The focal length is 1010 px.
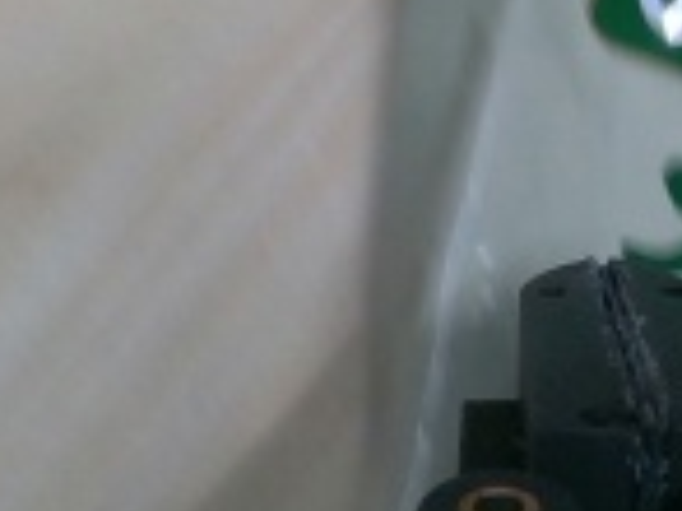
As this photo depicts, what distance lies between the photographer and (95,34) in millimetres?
153

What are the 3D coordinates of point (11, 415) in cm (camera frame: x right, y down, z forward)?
(-4.1, 2.0, 13.6)

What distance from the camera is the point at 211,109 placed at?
0.149 meters

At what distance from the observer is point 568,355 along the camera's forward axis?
8.9 cm

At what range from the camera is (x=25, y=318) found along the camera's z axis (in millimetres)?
140

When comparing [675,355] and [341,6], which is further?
[341,6]

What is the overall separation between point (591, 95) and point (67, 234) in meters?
0.076

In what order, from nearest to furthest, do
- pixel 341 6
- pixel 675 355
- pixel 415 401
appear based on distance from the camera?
pixel 675 355
pixel 415 401
pixel 341 6

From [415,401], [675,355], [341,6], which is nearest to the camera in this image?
[675,355]

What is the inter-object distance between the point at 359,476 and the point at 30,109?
0.069 m

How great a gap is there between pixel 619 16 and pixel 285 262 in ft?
0.205

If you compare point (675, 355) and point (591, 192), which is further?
point (591, 192)

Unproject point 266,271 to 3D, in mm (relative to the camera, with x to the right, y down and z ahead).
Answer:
(-9, 2, 141)

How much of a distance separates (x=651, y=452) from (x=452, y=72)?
3.37 inches

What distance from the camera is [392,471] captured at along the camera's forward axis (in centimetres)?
13.1

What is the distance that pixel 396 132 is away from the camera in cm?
14.7

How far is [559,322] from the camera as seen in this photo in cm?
9.5

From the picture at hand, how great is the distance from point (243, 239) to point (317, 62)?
0.029 meters

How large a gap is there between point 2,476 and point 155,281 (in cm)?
3.1

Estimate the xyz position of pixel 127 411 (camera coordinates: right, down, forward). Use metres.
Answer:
(-0.027, 0.020, 0.135)

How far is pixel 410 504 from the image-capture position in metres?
0.130

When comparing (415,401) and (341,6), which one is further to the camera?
(341,6)

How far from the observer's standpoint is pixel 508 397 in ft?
0.428
